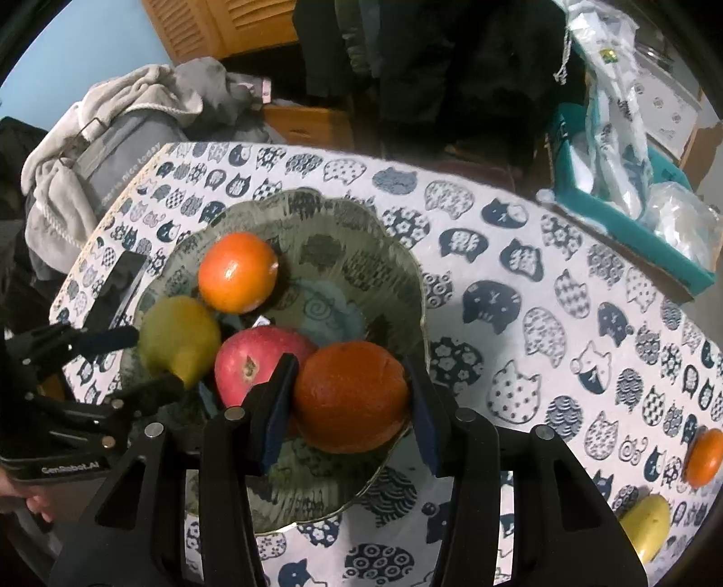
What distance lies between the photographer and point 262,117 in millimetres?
717

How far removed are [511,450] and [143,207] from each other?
1.605 ft

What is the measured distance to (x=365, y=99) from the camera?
442mm

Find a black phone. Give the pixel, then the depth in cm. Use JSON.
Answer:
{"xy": [122, 280], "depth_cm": 27.4}

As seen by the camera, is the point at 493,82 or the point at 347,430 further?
the point at 493,82

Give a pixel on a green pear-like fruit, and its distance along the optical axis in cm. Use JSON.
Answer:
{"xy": [181, 337], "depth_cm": 17.3}

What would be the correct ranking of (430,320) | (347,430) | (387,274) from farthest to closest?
(387,274) → (430,320) → (347,430)

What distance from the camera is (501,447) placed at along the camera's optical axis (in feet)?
0.208

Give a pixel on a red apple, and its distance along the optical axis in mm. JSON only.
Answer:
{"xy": [253, 357], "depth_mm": 142}

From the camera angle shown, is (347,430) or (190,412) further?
(190,412)

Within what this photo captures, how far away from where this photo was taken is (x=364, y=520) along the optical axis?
0.392 feet

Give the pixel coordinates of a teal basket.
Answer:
(633, 217)

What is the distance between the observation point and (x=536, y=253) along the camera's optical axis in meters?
0.172

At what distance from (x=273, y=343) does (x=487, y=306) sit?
0.134 m

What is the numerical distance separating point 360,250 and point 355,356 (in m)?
0.141

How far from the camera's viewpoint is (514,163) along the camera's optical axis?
1.639ft

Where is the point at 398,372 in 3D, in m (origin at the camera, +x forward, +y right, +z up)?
(0.097, 0.018, -0.029)

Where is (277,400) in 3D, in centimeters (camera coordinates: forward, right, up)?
(8.4, -2.3, -3.5)

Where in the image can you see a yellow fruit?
(646, 528)

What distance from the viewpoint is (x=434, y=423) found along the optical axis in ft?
0.237

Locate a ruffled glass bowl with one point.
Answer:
[316, 212]

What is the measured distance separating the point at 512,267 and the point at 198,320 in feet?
0.755

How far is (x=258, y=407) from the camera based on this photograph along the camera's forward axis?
0.259 feet
